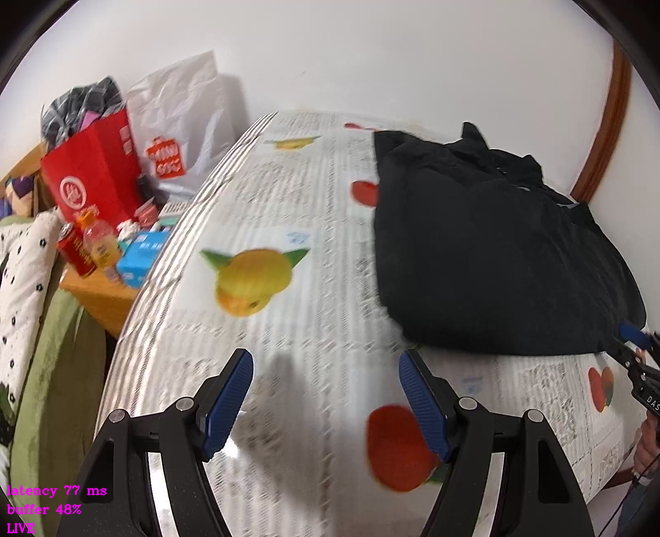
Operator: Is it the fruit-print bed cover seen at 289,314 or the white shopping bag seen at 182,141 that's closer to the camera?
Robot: fruit-print bed cover
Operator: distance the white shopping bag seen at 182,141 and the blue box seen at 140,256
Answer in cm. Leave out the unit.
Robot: 23.8
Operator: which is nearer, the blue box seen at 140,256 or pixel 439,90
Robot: blue box seen at 140,256
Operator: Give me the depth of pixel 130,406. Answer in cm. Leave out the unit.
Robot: 10.8
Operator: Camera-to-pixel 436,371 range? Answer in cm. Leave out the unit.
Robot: 14.1
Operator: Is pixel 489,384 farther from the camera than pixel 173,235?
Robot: No.
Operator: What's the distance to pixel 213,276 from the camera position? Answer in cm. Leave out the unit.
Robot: 17.1
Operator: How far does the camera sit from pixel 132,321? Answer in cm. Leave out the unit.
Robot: 14.3
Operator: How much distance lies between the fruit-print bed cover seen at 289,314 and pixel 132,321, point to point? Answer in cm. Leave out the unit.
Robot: 11.7
